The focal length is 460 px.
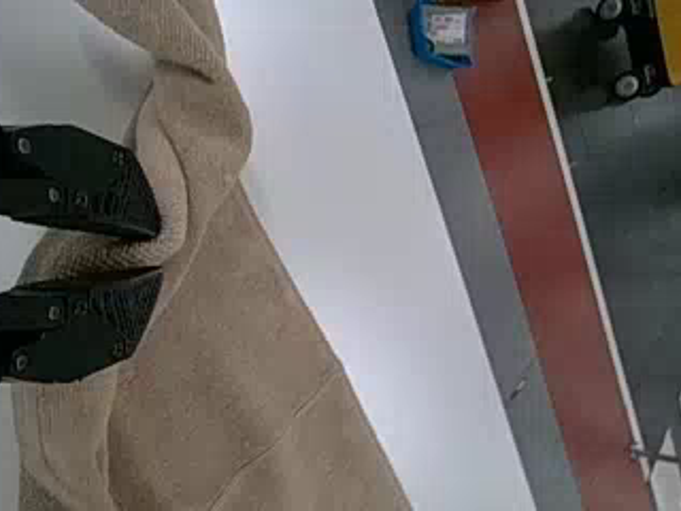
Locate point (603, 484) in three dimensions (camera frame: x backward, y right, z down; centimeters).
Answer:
(-263.2, 146.3, 127.8)

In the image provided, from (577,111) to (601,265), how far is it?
975 millimetres

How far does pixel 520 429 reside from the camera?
2.08m

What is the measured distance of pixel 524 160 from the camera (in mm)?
2398

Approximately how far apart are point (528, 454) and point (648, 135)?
10.342 ft

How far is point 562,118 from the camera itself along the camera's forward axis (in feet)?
9.16

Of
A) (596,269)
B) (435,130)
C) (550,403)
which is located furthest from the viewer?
(596,269)

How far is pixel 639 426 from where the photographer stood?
10.155 feet

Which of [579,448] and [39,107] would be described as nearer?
[39,107]

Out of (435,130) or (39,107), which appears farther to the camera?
(435,130)

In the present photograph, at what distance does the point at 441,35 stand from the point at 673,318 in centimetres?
338.0

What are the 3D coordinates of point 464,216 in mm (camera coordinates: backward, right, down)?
(-1969, 521, -167)

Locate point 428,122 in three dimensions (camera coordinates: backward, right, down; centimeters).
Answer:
(-186.2, 35.1, -53.4)

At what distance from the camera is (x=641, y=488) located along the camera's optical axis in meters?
3.01

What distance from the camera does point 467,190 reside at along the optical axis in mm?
1998

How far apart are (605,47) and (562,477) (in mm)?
3005

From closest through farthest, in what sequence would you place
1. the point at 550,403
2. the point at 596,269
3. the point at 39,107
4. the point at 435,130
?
the point at 39,107, the point at 435,130, the point at 550,403, the point at 596,269

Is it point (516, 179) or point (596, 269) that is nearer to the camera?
point (516, 179)

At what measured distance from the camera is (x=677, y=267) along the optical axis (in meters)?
4.13

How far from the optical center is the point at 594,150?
309.2 cm

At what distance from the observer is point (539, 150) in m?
2.53

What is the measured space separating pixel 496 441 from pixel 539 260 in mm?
2055

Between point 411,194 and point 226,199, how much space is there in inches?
8.13
